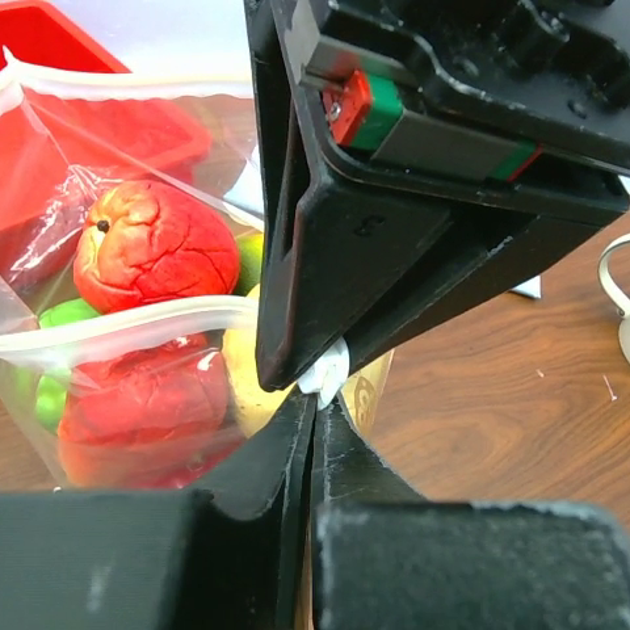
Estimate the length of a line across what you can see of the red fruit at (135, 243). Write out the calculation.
True span ≈ 6.0 cm
Opposite edges: (78, 253), (227, 229)
Span in the image = √((227 - 78)² + (253 - 229)²) = 151 px
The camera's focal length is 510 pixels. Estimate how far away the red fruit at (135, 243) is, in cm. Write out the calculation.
Distance = focal length × true span / span in the image = 510 × 6.0 / 151 = 20.3 cm
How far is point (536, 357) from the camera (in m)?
0.44
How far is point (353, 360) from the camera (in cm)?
12.7
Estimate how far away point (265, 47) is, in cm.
10.9
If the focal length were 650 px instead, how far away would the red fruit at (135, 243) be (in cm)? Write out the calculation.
Distance = focal length × true span / span in the image = 650 × 6.0 / 151 = 25.8 cm
